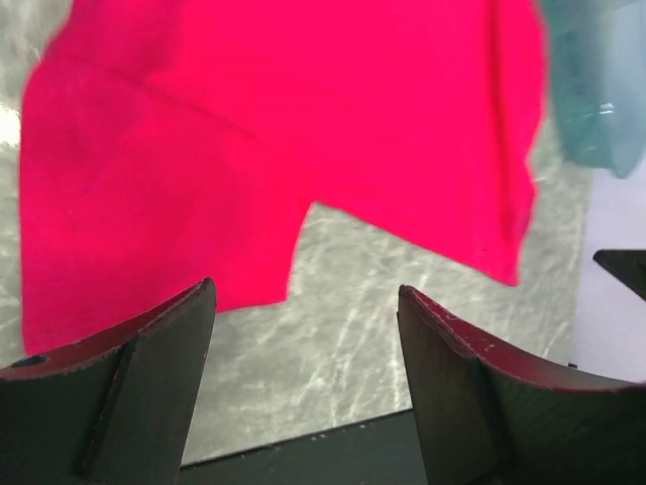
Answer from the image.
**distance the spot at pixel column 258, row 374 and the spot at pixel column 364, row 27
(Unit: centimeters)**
about 32.4 centimetres

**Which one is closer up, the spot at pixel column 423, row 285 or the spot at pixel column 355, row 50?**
the spot at pixel column 355, row 50

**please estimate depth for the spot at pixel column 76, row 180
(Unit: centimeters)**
about 23.8 centimetres

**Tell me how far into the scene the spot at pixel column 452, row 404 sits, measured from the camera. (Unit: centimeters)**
about 8.7 centimetres

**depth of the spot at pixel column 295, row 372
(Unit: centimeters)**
about 35.2 centimetres

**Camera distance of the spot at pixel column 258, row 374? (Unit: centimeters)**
about 32.9 centimetres

